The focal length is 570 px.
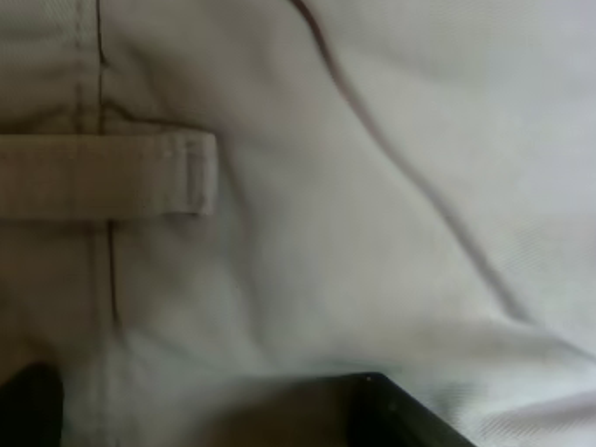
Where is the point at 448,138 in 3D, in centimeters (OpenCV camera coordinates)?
(2.4, -1.4, 9.7)

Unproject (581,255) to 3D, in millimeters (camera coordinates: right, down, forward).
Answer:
(46, 5, 102)

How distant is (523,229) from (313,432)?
49 millimetres

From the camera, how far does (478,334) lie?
0.329 ft

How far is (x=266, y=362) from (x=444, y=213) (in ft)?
0.124

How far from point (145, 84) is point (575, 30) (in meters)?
0.071

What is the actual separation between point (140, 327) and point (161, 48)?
44mm

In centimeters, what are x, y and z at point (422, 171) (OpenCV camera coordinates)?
(2.0, -0.9, 9.6)

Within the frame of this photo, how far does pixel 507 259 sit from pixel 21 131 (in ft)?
0.268

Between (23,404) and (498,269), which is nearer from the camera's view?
(23,404)

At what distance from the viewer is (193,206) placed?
8.9 cm

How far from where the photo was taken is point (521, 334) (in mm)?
102

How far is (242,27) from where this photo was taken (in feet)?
0.291

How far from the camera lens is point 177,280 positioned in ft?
0.292

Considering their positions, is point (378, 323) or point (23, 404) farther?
point (378, 323)

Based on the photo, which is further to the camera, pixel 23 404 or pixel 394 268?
pixel 394 268

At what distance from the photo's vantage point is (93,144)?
0.084 meters

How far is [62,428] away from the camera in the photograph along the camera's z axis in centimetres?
9.2

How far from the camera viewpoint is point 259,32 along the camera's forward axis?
0.089 metres

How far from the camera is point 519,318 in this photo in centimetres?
10.2

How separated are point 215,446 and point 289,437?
1.2 centimetres
